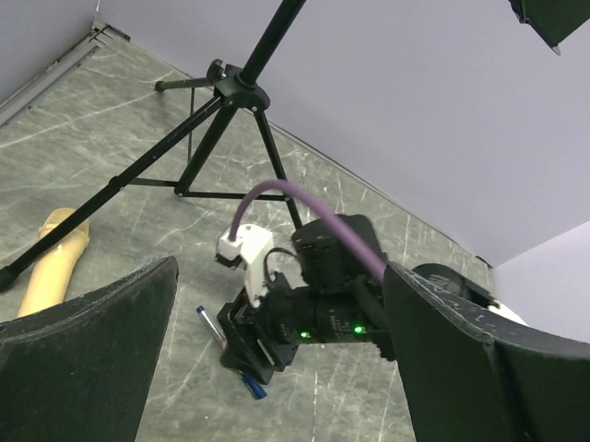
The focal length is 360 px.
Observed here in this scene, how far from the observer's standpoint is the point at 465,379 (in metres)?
0.083

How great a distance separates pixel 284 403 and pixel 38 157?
0.453 m

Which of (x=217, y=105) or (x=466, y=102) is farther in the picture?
(x=466, y=102)

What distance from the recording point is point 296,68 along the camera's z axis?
0.747 m

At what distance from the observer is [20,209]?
1.366 feet

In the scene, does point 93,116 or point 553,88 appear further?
point 553,88

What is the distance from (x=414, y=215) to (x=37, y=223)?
83.2 cm

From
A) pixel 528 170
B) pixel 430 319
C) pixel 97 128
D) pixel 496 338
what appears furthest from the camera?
pixel 528 170

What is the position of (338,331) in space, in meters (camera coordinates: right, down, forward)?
(0.041, 0.098, 0.327)

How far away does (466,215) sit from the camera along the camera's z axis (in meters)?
0.972

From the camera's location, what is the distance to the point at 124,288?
107mm

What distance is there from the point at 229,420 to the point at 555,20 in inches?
19.43

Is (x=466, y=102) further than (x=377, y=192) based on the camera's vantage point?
No

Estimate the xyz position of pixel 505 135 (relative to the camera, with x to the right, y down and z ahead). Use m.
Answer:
(0.467, -0.193, 0.788)

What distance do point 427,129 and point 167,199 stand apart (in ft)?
1.909

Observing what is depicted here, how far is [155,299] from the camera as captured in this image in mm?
126

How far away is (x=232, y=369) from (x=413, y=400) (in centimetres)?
35.3

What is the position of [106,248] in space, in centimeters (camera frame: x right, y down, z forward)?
(-23.4, 3.1, 44.8)

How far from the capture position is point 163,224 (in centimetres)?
51.5

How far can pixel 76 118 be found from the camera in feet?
1.736

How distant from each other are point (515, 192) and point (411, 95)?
1.274 ft

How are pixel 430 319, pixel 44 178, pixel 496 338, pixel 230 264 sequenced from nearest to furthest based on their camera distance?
pixel 496 338
pixel 430 319
pixel 230 264
pixel 44 178

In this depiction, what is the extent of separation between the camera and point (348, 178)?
2.878 feet
